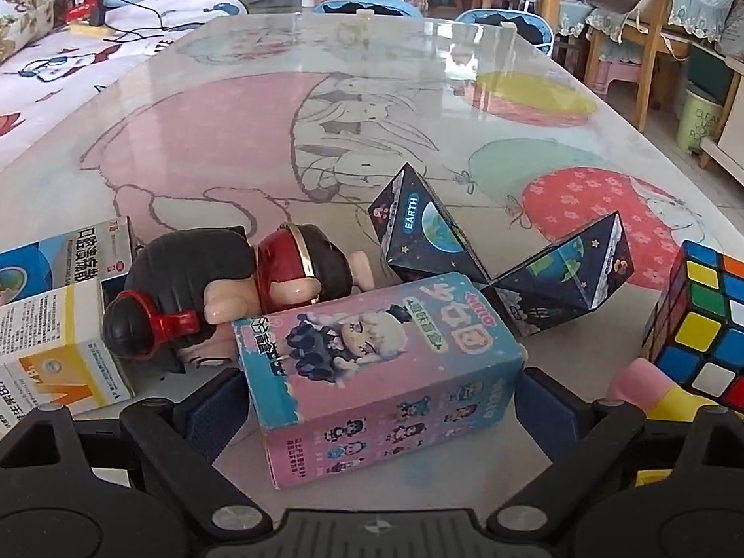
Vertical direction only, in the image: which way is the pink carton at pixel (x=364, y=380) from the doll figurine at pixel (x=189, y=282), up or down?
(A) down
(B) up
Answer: A
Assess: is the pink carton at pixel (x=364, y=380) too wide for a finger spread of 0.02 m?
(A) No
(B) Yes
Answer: B
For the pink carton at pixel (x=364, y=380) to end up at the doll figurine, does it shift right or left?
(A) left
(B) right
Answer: A
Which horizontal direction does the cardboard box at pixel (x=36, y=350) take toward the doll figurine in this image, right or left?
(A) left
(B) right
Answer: B
